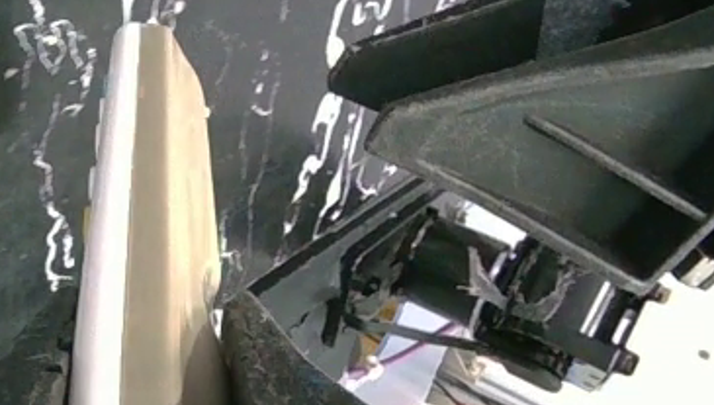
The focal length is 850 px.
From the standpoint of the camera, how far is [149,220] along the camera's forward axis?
0.411 feet

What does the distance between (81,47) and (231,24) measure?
7.8 cm

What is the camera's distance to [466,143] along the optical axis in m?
0.20

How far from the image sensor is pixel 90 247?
122 mm

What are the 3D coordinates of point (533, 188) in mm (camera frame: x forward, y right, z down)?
(210, 39, -3)

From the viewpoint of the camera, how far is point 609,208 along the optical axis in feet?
0.71

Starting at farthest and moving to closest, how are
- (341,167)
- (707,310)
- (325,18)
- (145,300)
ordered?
1. (707,310)
2. (341,167)
3. (325,18)
4. (145,300)

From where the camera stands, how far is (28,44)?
0.691ft

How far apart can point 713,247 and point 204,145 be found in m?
0.13

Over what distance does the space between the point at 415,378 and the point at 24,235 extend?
631 mm

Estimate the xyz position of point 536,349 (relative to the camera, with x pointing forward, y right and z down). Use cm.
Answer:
(53.6, 10.2, 8.7)

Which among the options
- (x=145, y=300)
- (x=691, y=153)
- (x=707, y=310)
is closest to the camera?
(x=145, y=300)

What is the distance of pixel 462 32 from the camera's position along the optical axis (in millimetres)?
227

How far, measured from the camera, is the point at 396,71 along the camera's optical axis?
0.23 meters

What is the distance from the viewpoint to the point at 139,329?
4.14 inches

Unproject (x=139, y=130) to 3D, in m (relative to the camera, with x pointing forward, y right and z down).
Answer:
(0.147, -0.039, -0.013)

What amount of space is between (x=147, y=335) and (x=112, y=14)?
0.515 feet

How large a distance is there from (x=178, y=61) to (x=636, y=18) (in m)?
0.13

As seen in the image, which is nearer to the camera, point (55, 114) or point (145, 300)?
point (145, 300)

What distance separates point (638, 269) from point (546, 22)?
0.216ft

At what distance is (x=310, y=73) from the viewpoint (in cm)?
37.2

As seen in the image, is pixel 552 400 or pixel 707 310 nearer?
pixel 707 310
